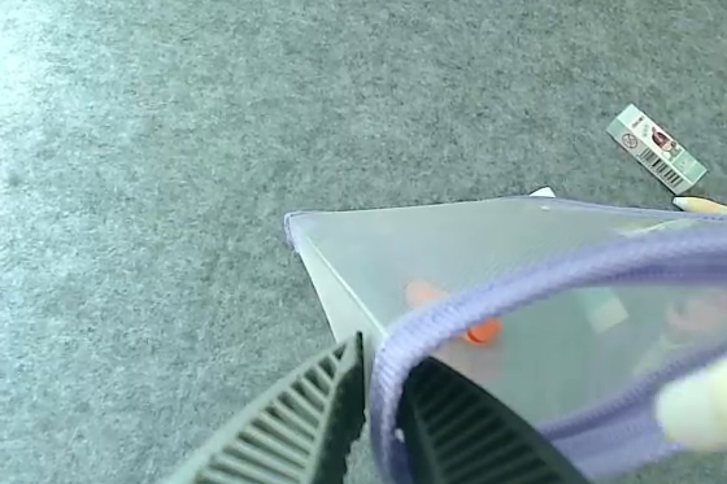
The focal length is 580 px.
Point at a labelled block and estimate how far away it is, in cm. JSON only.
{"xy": [657, 148], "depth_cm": 35.4}
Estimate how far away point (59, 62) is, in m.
0.314
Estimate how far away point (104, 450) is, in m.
0.253
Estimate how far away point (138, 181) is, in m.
0.298
